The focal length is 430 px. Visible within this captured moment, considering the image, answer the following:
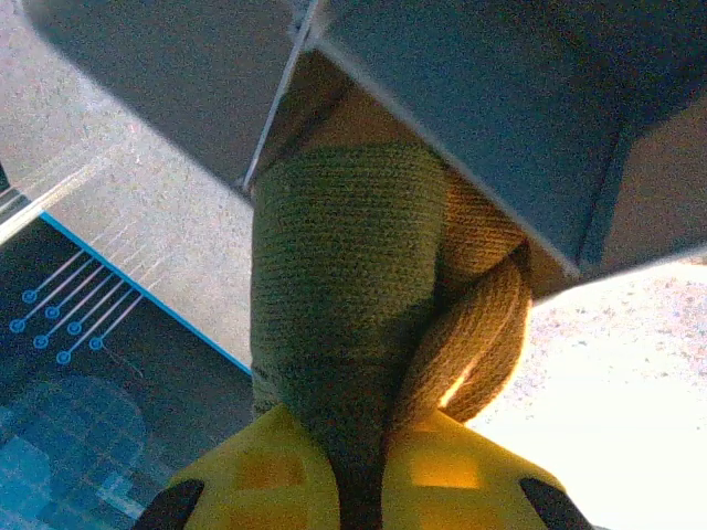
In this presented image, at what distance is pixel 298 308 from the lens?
3.28 inches

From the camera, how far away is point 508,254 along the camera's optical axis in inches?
3.82

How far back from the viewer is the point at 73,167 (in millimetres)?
411

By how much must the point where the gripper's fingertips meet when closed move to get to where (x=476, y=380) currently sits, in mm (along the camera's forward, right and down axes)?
(1, 25, -10)

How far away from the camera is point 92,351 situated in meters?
0.633

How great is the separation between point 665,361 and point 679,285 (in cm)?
5.6

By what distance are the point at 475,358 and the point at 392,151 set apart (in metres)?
0.045

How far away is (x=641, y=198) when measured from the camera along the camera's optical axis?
0.093 meters

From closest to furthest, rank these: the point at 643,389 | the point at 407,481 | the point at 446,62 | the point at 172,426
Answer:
the point at 407,481 < the point at 446,62 < the point at 643,389 < the point at 172,426

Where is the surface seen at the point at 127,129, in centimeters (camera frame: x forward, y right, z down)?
(30.4, -16.1, -9.9)

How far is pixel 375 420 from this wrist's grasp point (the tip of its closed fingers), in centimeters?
1.7

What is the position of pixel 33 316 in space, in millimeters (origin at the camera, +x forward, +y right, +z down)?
(611, -460, 67)

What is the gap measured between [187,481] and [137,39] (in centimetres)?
12.2

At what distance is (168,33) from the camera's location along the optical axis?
0.412 feet

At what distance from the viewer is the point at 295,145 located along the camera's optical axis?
0.406ft

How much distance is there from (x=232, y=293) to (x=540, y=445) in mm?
315

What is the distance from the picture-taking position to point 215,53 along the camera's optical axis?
5.05 inches

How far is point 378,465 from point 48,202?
0.631 m

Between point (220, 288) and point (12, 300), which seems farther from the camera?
point (12, 300)

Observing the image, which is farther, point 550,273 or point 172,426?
point 172,426

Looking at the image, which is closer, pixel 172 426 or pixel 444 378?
pixel 444 378

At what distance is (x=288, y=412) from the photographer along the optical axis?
82mm

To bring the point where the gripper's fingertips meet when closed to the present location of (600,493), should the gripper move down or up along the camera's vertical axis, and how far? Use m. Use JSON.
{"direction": "down", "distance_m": 0.151}

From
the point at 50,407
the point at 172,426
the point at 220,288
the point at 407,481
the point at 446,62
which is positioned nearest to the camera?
the point at 407,481

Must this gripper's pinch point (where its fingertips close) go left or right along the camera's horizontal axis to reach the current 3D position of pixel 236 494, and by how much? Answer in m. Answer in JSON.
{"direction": "left", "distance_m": 0.018}

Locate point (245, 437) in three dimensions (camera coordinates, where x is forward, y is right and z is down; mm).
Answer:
(75, -19, 29)

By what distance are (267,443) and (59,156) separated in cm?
44.9
